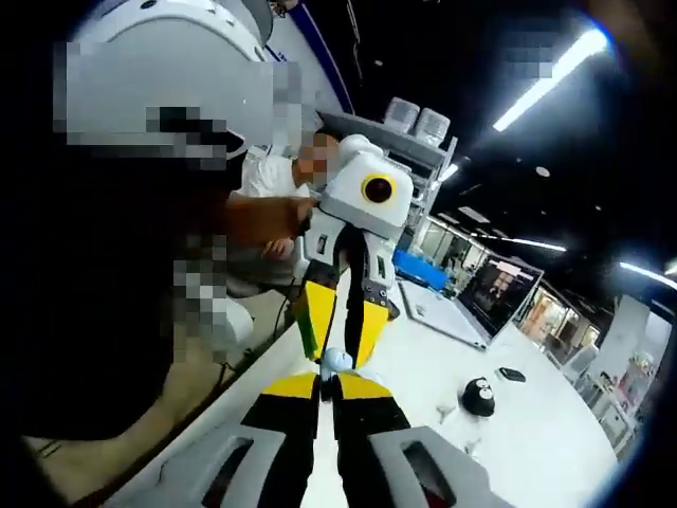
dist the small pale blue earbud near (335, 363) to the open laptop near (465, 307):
710 millimetres.
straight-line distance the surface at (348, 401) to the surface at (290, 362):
156 millimetres.
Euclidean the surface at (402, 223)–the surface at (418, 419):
212 millimetres.
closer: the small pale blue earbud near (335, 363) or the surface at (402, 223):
The small pale blue earbud near (335, 363).
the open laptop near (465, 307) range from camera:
651 millimetres.
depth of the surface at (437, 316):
526 millimetres.
